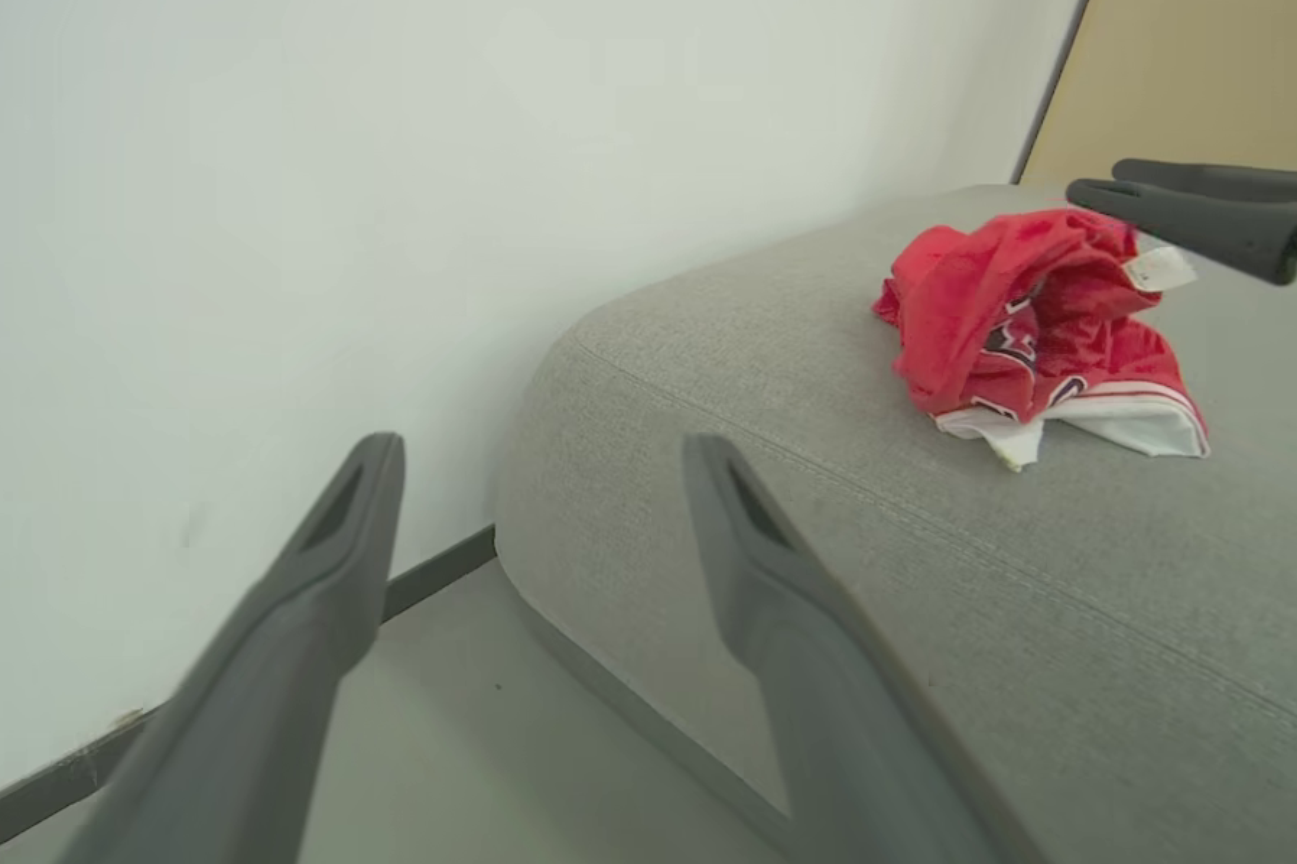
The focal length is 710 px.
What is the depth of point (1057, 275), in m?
0.338
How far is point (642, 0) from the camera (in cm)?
56.2
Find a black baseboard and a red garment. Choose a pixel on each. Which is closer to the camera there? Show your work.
Black baseboard: at (55, 788), depth: about 46.8 cm
Red garment: at (1011, 299), depth: about 33.7 cm
Depths: 33.7 < 46.8
Closer: red garment
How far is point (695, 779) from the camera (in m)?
0.547
